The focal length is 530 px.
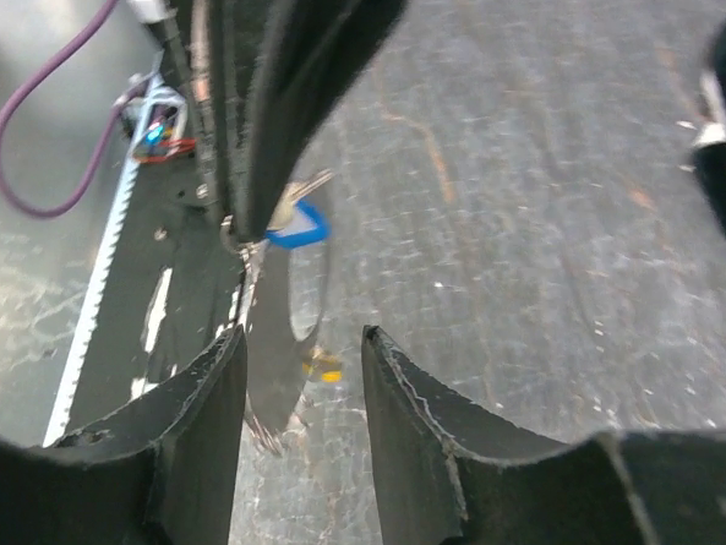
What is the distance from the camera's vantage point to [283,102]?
0.123 meters

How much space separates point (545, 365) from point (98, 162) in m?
0.425

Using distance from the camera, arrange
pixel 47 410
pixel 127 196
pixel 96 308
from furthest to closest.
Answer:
1. pixel 127 196
2. pixel 96 308
3. pixel 47 410

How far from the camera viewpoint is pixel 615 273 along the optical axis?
46.2 cm

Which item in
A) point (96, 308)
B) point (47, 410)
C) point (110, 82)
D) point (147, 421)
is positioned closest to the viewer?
point (147, 421)

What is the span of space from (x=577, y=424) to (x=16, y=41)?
634 millimetres

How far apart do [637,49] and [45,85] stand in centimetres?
58.5

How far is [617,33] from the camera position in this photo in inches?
21.88

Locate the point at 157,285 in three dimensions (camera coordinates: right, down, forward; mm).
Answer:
(-172, 11, 427)

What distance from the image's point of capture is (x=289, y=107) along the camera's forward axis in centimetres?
12.8

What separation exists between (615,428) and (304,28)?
0.399 meters

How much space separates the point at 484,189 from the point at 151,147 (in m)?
0.303

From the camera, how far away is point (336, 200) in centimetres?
47.1

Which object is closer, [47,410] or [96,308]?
[47,410]

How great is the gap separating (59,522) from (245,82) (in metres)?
0.093

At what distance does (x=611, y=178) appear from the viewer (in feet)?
1.622

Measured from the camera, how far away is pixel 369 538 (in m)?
0.375

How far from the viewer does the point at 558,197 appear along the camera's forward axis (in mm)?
485

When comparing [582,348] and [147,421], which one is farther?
[582,348]

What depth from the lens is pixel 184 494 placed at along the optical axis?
0.228 feet

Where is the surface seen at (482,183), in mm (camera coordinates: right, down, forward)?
(105, -79, 486)

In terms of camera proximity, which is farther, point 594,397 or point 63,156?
point 63,156

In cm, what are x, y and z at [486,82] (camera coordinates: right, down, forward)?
(11.7, -18.3, 52.6)
